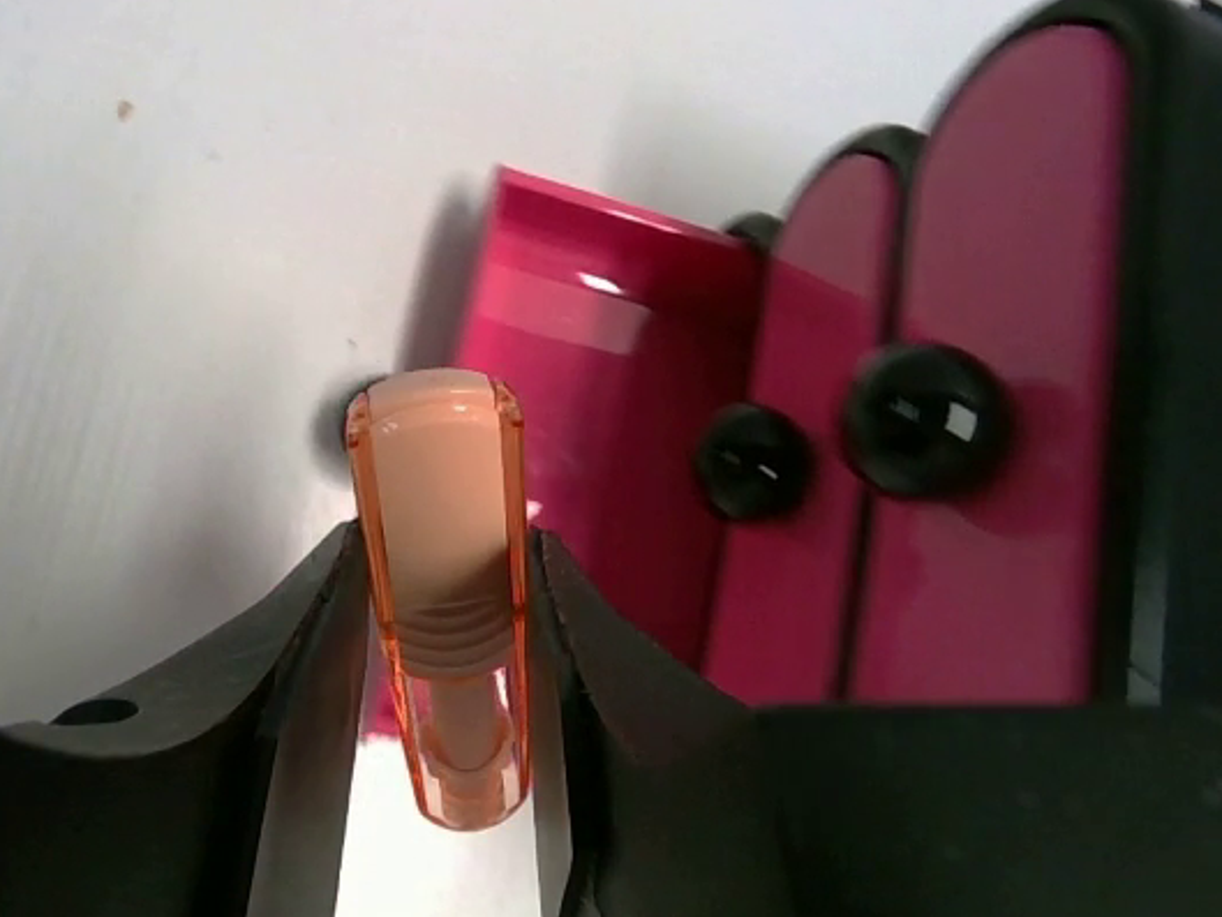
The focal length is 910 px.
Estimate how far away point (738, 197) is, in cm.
34.8
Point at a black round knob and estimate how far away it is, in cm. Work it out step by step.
Pixel: (927, 412)
Edge pixels: (926, 345), (926, 497)
Size in pixels = 497 − 345 = 152 px
Real size ≈ 2.8 cm
Distance = focal length × real size / size in pixels = 910 × 2.8 / 152 = 16.8 cm
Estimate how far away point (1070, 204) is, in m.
0.164
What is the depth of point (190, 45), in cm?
29.4
